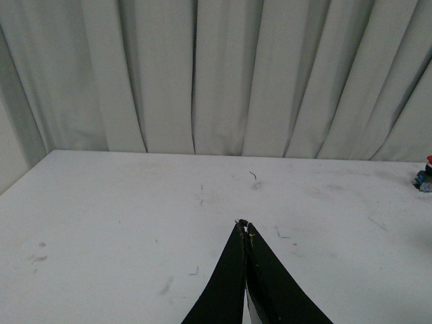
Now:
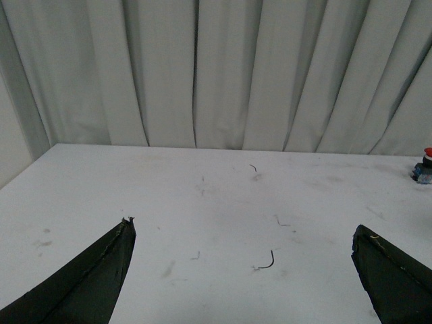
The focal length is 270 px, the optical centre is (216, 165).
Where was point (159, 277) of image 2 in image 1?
[157, 295]
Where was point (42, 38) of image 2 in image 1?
[37, 44]
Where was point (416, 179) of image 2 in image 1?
[419, 187]
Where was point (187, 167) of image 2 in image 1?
[186, 174]
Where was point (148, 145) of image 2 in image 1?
[146, 151]
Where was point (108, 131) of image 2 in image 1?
[105, 137]
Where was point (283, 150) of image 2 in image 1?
[284, 156]
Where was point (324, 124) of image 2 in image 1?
[325, 130]
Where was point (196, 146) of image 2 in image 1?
[194, 153]
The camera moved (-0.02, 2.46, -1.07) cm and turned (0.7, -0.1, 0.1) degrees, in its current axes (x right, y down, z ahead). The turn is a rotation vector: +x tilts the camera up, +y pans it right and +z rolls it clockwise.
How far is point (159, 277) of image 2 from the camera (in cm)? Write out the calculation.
Same point in image 1: (157, 295)
Lens distortion: small
With the camera's turn undone = (157, 295) rotated by (-0.7, 0.1, -0.1) degrees = (157, 299)
Disparity in y = 299 - 277 = 22 px
Pixels from centre = 299 - 165 = 134 px
Depth = (focal length × move down - pixels from centre × move ahead) / disparity = (270 × 2.46 - 134 × (-1.07)) / 22 = (664.2 - (-143.38)) / 22 = 807.58 / 22 = 36.7 cm
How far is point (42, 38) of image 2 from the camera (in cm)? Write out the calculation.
Same point in image 1: (37, 44)
Lens distortion: small
With the camera's turn undone = (37, 44) rotated by (-0.7, 0.1, -0.1) degrees = (38, 48)
Disparity in y = 48 - 38 = 10 px
Pixels from centre = 48 - 165 = -117 px
Depth = (focal length × move down - pixels from centre × move ahead) / disparity = (270 × 2.46 - (-117) × (-1.07)) / 10 = (664.2 - 125.19) / 10 = 539.01 / 10 = 53.9 cm
